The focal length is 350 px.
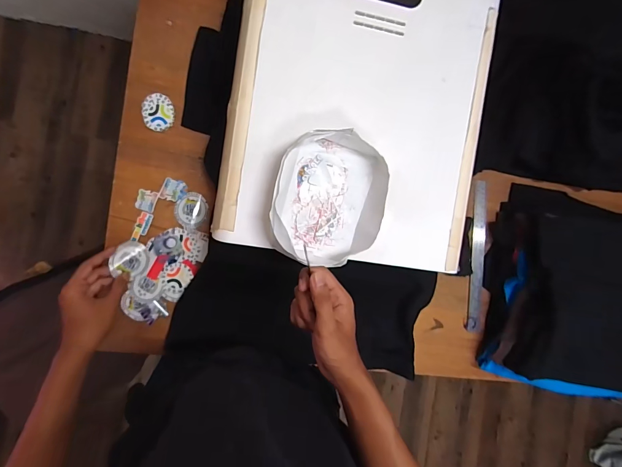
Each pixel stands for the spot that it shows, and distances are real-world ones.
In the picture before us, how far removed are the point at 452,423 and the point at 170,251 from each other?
1.596m

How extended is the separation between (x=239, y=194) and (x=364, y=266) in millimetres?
307

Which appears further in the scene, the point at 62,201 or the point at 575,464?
the point at 575,464

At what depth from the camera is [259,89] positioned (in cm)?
51.3

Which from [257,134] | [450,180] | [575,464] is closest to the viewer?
[257,134]

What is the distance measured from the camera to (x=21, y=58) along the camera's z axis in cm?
127.7

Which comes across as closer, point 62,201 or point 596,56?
point 596,56

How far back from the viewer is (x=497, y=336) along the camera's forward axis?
75.8 cm

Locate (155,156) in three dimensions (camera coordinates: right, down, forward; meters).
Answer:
(-0.296, -0.145, 0.640)

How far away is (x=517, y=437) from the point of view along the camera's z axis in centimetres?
172.7

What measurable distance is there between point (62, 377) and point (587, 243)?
1302mm

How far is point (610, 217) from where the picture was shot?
1.012 meters

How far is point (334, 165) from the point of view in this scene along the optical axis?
53.9cm

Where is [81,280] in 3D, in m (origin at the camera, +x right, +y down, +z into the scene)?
(-0.338, 0.069, 0.489)

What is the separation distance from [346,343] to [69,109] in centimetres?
146.9

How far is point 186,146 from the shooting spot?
25.71 inches

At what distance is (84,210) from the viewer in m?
1.331

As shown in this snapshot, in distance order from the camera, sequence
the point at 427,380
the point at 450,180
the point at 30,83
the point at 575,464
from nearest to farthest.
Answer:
1. the point at 450,180
2. the point at 30,83
3. the point at 427,380
4. the point at 575,464

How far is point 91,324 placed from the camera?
0.466 metres

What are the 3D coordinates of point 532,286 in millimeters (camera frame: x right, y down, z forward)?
(422, 102, 707)

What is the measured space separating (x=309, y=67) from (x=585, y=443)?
225.4cm

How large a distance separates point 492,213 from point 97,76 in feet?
4.920

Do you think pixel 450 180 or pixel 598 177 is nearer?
pixel 450 180
